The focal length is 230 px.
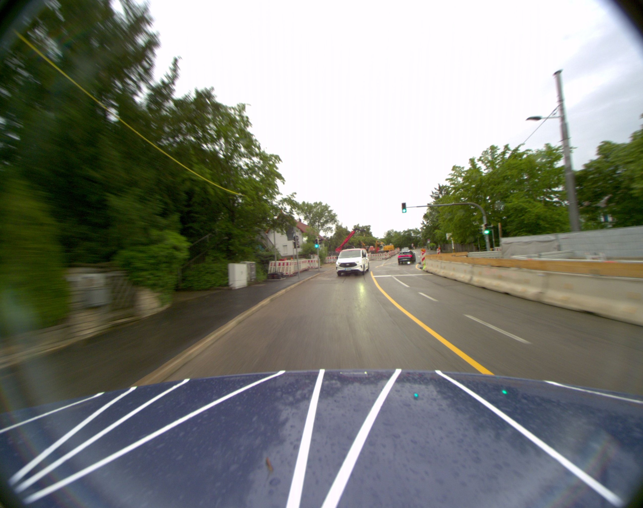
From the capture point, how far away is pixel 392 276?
535 inches

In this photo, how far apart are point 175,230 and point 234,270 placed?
3244mm

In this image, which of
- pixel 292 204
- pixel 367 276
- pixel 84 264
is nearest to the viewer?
pixel 84 264

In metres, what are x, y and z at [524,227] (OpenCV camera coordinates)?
(17.95, -2.55, 20.06)

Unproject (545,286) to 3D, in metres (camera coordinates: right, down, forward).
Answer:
(5.97, 0.79, 6.05)

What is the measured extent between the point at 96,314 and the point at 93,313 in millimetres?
41

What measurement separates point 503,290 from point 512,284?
0.36m

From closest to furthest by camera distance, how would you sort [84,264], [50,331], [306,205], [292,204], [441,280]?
1. [50,331]
2. [84,264]
3. [441,280]
4. [292,204]
5. [306,205]

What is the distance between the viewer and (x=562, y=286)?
18.3 ft

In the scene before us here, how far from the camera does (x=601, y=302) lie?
476cm

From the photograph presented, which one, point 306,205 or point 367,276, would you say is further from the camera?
point 306,205

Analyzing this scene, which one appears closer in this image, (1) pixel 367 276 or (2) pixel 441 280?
(2) pixel 441 280

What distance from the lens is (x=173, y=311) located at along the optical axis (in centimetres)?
704

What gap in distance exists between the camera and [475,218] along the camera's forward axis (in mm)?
22974

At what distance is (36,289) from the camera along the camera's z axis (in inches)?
147

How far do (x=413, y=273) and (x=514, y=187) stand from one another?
14.6 m

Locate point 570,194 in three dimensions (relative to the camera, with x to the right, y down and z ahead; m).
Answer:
(13.37, -3.32, 12.18)

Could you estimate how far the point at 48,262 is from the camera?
13.2ft

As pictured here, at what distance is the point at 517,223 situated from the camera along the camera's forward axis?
19827mm

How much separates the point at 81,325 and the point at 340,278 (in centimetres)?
1162

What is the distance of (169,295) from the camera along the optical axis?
23.4ft

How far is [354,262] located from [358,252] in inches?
88.1

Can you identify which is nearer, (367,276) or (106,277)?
(106,277)
